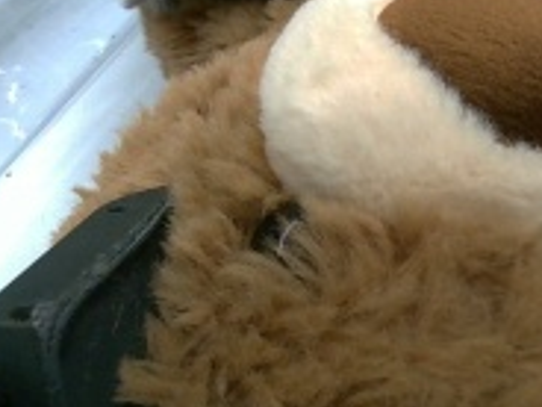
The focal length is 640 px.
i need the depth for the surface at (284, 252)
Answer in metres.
0.079 metres

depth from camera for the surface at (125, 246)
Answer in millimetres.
79 millimetres

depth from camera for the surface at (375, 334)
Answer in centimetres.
7.2 centimetres

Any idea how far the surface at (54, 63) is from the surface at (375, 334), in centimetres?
24.1 centimetres

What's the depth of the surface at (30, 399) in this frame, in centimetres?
6.8 centimetres

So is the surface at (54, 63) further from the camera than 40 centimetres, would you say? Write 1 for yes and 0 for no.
0

